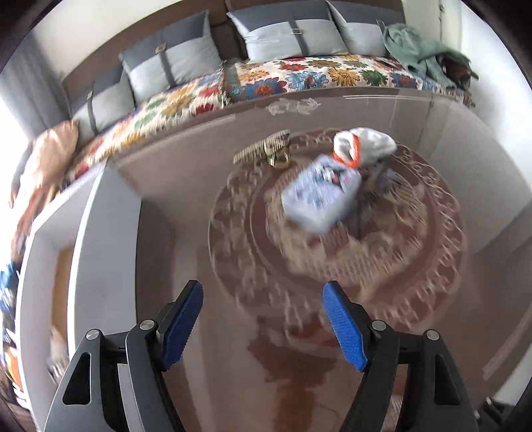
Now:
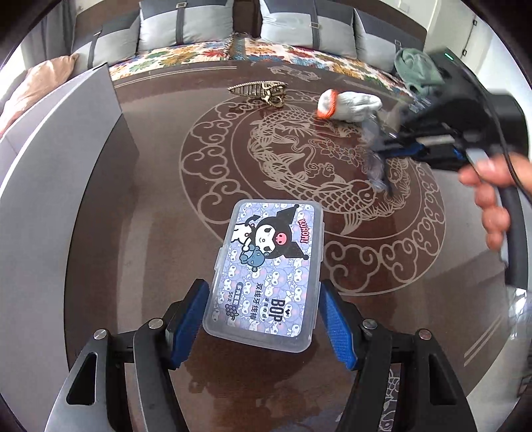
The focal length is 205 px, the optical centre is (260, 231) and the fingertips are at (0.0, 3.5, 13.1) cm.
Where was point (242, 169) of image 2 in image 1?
[265, 254]
